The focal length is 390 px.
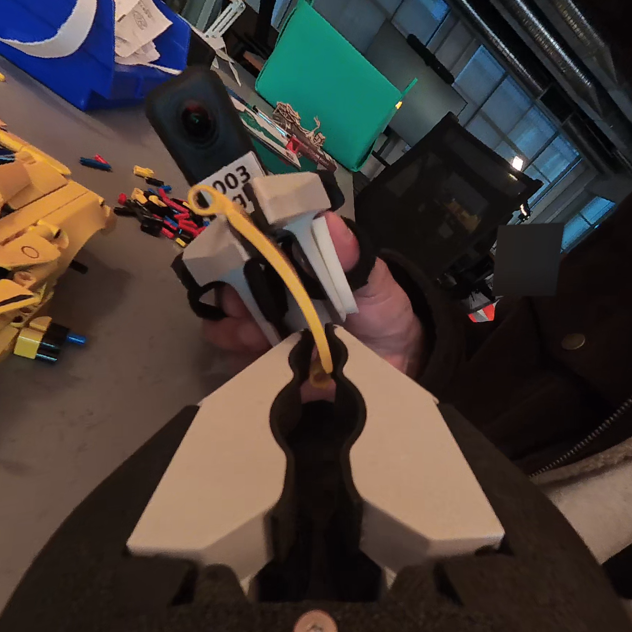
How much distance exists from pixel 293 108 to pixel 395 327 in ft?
3.815

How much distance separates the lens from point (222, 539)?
0.060 m

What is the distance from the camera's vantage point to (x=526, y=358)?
0.875ft

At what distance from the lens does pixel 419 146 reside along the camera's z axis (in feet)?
4.460

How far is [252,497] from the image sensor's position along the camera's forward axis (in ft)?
0.223

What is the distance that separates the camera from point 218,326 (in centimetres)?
21.3

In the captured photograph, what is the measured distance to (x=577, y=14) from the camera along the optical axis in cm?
456.2

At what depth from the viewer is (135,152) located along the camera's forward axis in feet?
1.386

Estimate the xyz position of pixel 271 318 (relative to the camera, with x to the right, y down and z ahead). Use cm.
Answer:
(-1.8, 0.3, 15.5)

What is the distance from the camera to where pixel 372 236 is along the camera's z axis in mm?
1284

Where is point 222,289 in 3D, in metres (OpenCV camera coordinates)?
(-0.045, -0.010, 0.191)

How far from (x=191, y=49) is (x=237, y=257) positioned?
97.6 cm

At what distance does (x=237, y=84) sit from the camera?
1.195 m

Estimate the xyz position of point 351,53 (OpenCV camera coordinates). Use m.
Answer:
(0.103, -0.729, 1.215)
